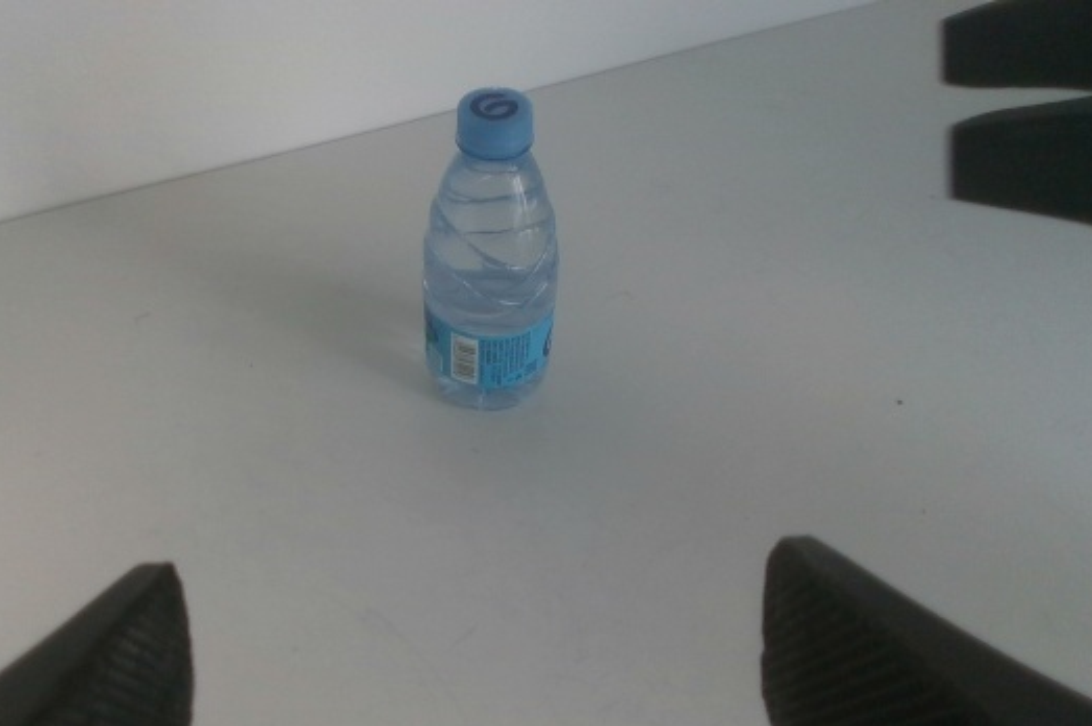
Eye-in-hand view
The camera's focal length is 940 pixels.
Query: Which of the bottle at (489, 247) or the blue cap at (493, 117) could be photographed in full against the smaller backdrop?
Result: the blue cap
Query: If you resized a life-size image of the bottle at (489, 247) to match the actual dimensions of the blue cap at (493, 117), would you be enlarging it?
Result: no
